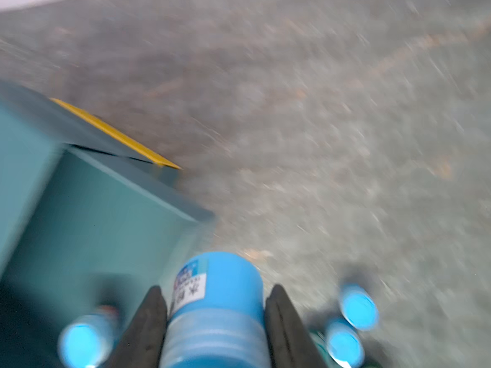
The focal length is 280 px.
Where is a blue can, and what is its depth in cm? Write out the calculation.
Pixel: (215, 325)
Edge pixels: (167, 326), (264, 326)
Apparent span = 264 - 167 = 97 px
Real span ≈ 2.6 cm
Distance = focal length · real span / apparent span = 280 · 2.6 / 97 = 7.5 cm
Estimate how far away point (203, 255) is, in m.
0.092
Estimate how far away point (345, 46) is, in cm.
37.6
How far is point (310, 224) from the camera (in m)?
0.353
